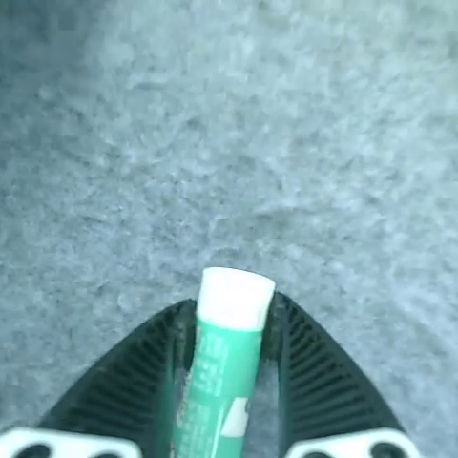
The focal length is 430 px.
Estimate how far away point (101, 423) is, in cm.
7.9
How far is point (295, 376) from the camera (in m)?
0.094
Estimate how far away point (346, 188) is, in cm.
13.1
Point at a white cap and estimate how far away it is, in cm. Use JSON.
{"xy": [236, 300], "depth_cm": 11.5}
